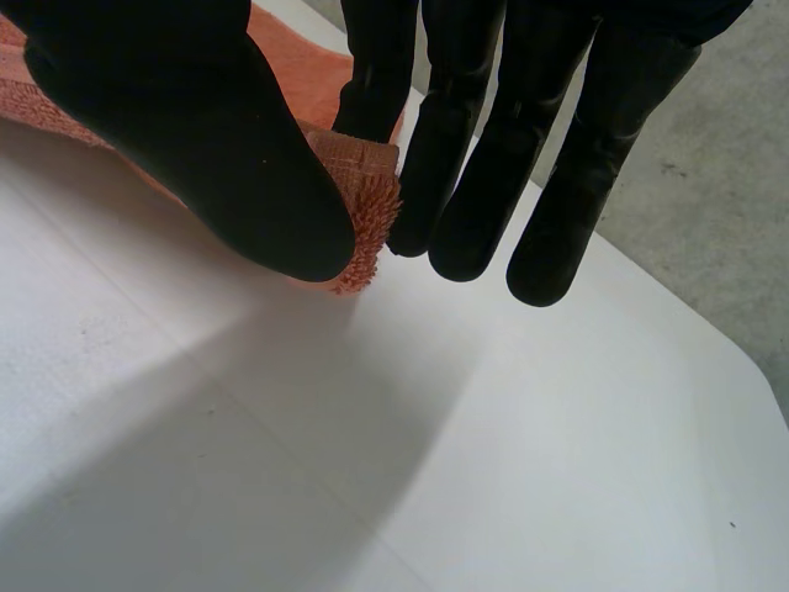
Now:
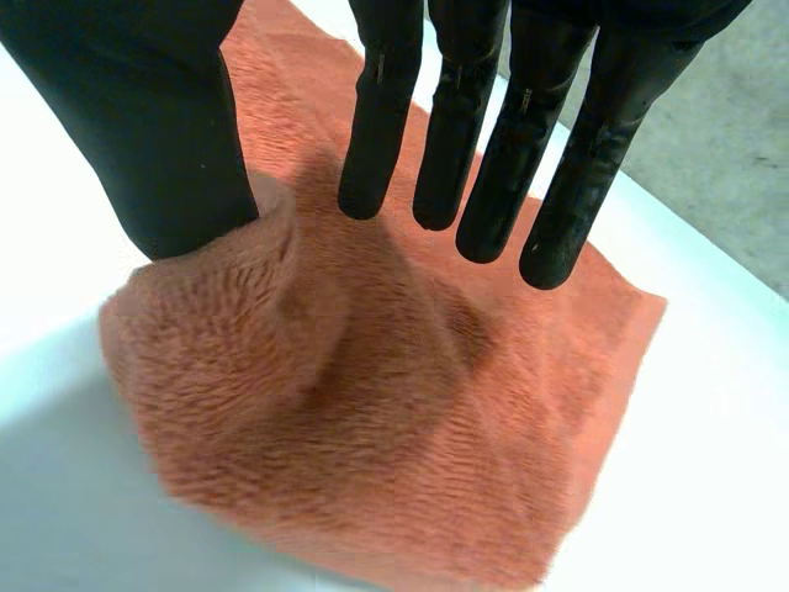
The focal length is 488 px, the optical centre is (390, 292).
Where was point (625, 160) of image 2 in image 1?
[533, 168]
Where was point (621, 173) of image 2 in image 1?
[530, 182]
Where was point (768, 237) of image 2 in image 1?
[681, 250]
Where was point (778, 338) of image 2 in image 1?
[676, 366]
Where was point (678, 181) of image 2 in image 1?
hidden
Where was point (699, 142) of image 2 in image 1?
hidden
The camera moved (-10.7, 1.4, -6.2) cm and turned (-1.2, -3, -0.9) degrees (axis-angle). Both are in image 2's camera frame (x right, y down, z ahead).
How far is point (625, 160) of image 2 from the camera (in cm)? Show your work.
Match in image 1: (533, 168)
Lens distortion: small
Corrected for the turn = (533, 168) rotated by (1.2, 3, 0.9) degrees = (564, 157)
Parallax in x = 564 − 625 = -61 px
Pixels from centre = 564 − 390 = 174 px
Depth = (focal length × move right − pixels from centre × move ahead) / parallax = (488 × (-10.7) − 174 × (-6.2)) / (-61) = (-5221.6 − (-1078.8)) / (-61) = -4142.8 / (-61) = 67.9 cm
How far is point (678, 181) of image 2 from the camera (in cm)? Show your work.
Match in image 1: hidden, so can't triangulate
Depth by eye ≈ 64.7 cm
